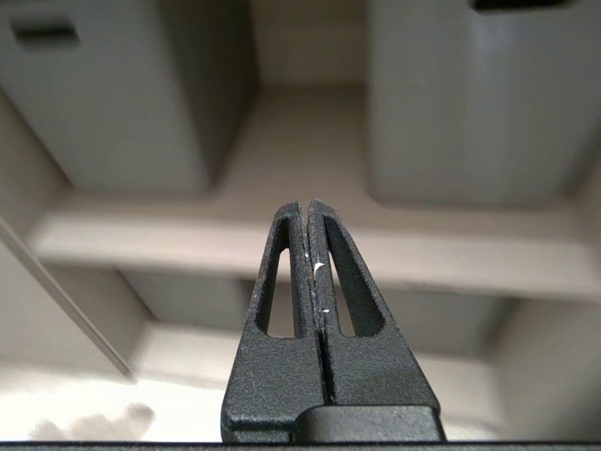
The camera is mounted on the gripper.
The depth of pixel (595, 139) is 17 in.
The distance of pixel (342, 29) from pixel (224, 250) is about 18 in.
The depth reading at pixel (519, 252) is 19 in.
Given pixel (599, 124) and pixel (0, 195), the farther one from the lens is pixel (0, 195).
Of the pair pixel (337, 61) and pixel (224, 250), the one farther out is pixel (337, 61).
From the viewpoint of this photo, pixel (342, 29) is 28 in away.
